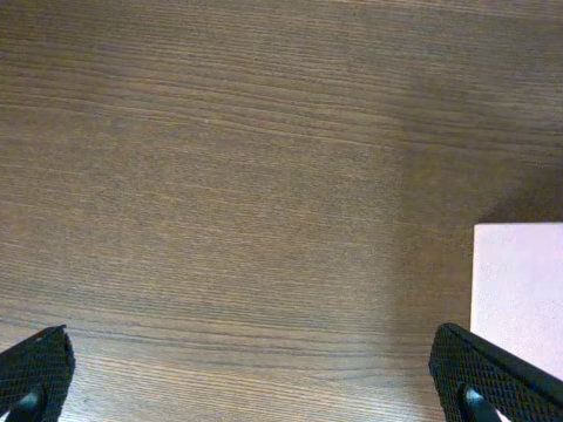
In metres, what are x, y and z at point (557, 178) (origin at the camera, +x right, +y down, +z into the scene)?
(0.195, -0.023, 0.282)

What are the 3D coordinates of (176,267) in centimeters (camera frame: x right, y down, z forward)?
(-7.7, 4.1, 27.3)

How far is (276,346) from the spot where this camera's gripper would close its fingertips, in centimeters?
18.8

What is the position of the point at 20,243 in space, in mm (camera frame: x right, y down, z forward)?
(-196, 24, 270)

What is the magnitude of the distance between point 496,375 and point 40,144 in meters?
0.310

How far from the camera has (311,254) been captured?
0.276 m

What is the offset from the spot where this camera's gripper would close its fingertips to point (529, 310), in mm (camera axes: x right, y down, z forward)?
(143, 20, 121)

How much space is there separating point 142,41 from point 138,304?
19.6 centimetres

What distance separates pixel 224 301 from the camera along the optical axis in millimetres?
272

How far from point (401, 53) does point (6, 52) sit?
300 mm

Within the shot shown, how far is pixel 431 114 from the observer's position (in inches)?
11.11

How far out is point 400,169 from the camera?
11.02 inches

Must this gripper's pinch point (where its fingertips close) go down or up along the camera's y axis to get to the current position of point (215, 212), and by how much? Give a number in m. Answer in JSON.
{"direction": "up", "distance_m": 0.033}

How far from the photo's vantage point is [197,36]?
281 mm

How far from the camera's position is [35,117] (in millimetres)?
275

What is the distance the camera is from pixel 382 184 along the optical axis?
27.9 cm

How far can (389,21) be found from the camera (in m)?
0.285

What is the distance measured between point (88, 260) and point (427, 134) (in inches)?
10.40

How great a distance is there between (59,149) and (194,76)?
0.115m

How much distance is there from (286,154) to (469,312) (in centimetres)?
17.1

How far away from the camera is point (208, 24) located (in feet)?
0.924

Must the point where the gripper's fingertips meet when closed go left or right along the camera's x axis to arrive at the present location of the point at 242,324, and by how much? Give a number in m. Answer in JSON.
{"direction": "left", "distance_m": 0.021}
